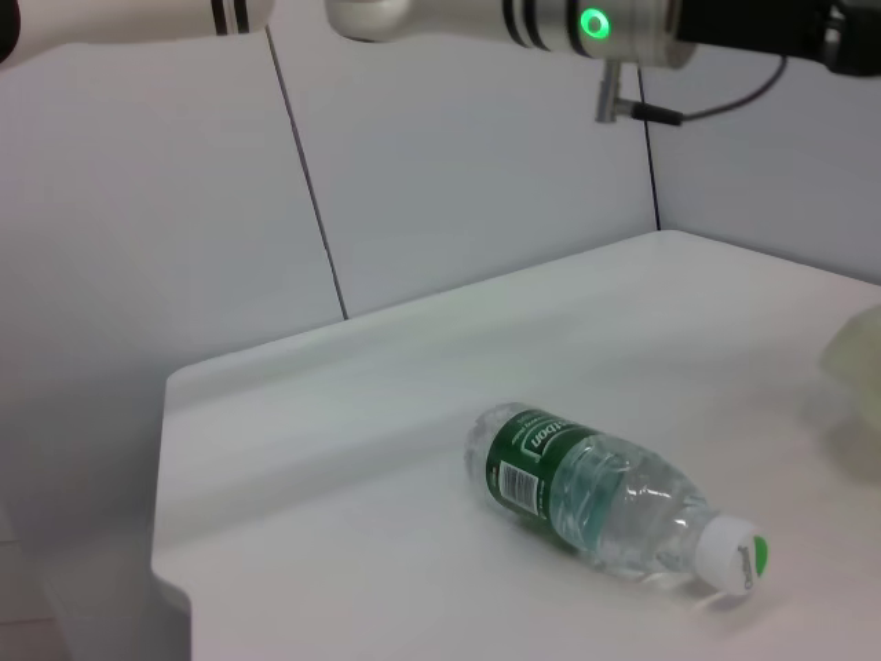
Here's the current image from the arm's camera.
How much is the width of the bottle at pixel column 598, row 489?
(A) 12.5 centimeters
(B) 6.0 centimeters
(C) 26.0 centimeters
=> B
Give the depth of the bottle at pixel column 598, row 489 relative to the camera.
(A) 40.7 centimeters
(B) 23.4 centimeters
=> A
